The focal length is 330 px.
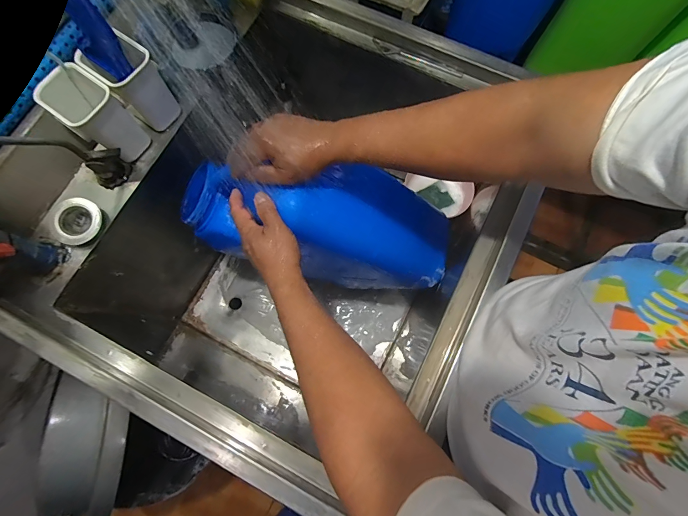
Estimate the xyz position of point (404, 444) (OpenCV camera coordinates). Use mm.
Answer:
(51, 157, 282)

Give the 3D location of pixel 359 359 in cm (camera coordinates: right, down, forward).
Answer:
(1.6, 10.5, 34.4)

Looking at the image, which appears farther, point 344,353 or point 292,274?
point 292,274

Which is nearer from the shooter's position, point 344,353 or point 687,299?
point 687,299

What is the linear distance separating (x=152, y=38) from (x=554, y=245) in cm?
156.2

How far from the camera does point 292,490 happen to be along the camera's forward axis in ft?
1.334

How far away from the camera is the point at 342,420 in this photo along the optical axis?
291 mm

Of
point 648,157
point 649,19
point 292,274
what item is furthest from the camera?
point 649,19

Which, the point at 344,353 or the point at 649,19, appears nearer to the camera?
the point at 344,353

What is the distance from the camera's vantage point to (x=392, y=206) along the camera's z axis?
0.546 metres

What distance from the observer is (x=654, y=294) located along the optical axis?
0.211 metres

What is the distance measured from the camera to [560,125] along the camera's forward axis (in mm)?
261

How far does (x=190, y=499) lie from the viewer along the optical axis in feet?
3.914

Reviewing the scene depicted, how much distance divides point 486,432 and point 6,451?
1.152 m

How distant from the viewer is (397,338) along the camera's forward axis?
0.869 m

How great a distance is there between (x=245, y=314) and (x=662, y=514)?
0.843 m

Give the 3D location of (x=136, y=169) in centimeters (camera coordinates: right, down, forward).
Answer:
(-34.3, -14.6, 55.3)

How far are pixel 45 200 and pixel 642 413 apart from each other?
0.755m

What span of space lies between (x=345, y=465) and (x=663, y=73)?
13.94 inches

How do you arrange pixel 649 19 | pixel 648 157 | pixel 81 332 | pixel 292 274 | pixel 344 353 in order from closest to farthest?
pixel 648 157, pixel 344 353, pixel 292 274, pixel 81 332, pixel 649 19

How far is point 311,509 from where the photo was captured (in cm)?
40.3

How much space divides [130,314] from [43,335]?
0.196 metres

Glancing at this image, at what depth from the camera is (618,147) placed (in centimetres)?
22.8
